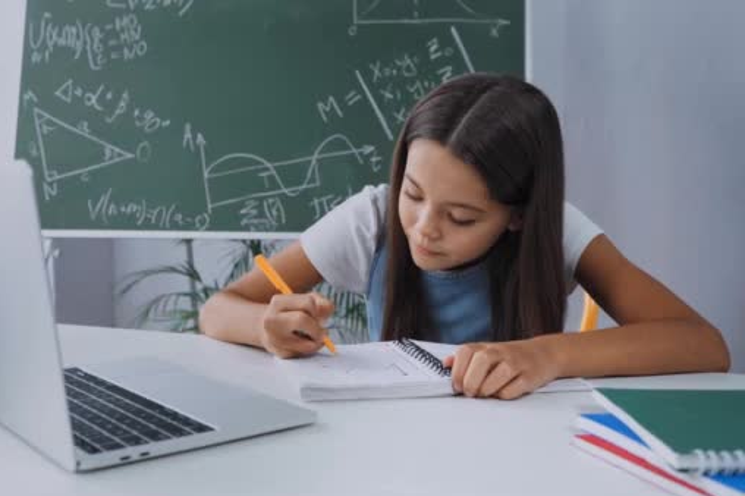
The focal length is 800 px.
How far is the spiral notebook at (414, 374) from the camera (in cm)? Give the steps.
Edges: (299, 396), (586, 384)
Physical size ≈ 33.2 cm
Size in the image = √((586 - 299)² + (396 - 384)²) = 287 px
Depth = focal length · physical size / size in the image = 800 · 33.2 / 287 = 92.5 cm
